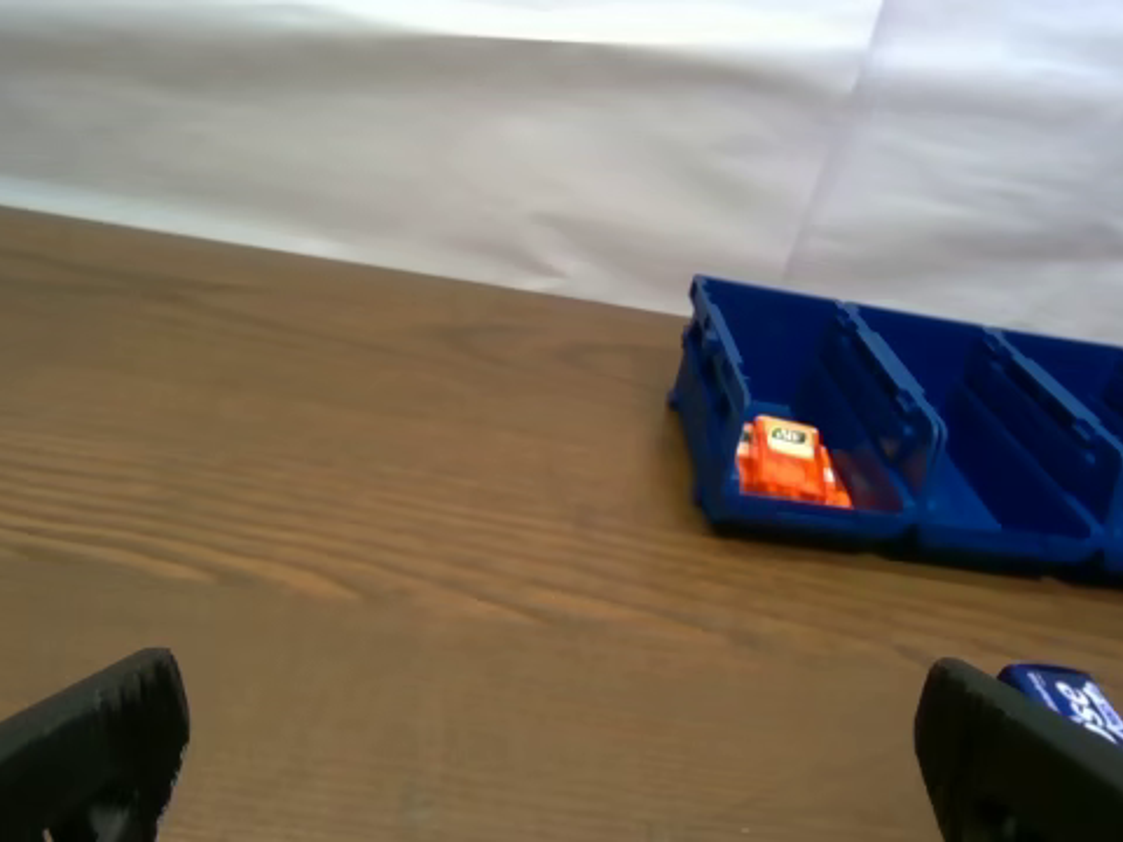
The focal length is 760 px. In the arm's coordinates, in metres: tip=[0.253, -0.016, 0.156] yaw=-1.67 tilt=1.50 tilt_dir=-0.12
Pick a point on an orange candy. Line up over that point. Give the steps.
Orange candy: at (791, 459)
Where the gripper would land: below the image
Gap right in the image: about 0.144 m
Gap up in the image: about 0.278 m
Image right, in the arm's axes = (cos(yaw), sin(yaw)) = (cos(-1.67), sin(-1.67)) = (-0.099, -0.995)
Image up, in the arm's axes = (-sin(yaw), cos(yaw)) = (0.995, -0.099)
Move = gap right * image right + gap up * image up = 0.144 * (-0.099, -0.995) + 0.278 * (0.995, -0.099) = (0.262, -0.171) m
Goal = tip + move = (0.253, -0.016) + (0.262, -0.171) = (0.515, -0.187) m
Distance to move = sqrt(0.262^2 + (-0.171)^2) = 0.313 m
Lined up to begin with (within 0.02 m)? 0.313 >= 0.02, so no
